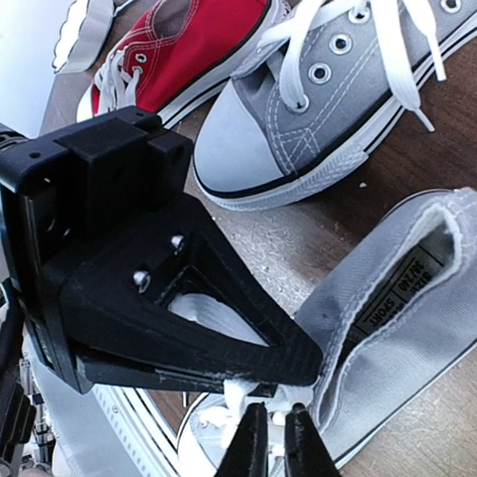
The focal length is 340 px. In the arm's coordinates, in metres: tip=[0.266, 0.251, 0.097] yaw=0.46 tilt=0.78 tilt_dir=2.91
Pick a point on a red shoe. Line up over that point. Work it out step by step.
Red shoe: at (178, 57)
Going straight down, the gripper lands at: (342, 374)
Offset right in the picture ~ -0.108 m
Offset up in the picture ~ 0.182 m
Picture right, in the arm's axes = (cos(yaw), sin(yaw)) = (cos(0.46), sin(0.46)) = (0.896, 0.444)
Picture up, in the arm's axes = (-sin(yaw), cos(yaw)) = (-0.444, 0.896)
Move = offset right * picture right + offset up * picture up = -0.108 * (0.896, 0.444) + 0.182 * (-0.444, 0.896) = (-0.178, 0.115) m
Target = tip + move = (0.266, 0.251) + (-0.178, 0.115) = (0.088, 0.366) m
Distance to move = sqrt((-0.178)**2 + 0.115**2) = 0.212 m
Lined up before moving (within 0.02 m)? 0.212 >= 0.02, so no
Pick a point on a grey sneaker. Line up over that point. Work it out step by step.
Grey sneaker: at (332, 75)
Going straight down, the gripper lands at: (342, 374)
Offset right in the picture ~ 0.003 m
Offset up in the picture ~ 0.123 m
Picture right, in the arm's axes = (cos(yaw), sin(yaw)) = (cos(0.46), sin(0.46)) = (0.896, 0.444)
Picture up, in the arm's axes = (-sin(yaw), cos(yaw)) = (-0.444, 0.896)
Move = offset right * picture right + offset up * picture up = 0.003 * (0.896, 0.444) + 0.123 * (-0.444, 0.896) = (-0.052, 0.112) m
Target = tip + move = (0.266, 0.251) + (-0.052, 0.112) = (0.214, 0.363) m
Distance to move = sqrt((-0.052)**2 + 0.112**2) = 0.123 m
Lined up before moving (within 0.02 m)? 0.123 >= 0.02, so no
